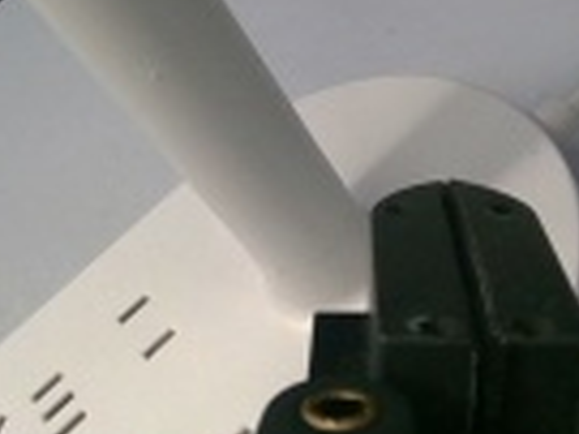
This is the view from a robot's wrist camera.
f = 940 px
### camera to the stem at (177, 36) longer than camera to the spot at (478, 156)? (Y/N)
N.

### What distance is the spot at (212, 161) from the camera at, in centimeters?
15

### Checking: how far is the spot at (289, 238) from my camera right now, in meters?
0.17

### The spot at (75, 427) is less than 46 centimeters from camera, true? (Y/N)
Y.

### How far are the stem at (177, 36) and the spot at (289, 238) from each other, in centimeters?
5

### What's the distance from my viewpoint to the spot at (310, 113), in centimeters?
22

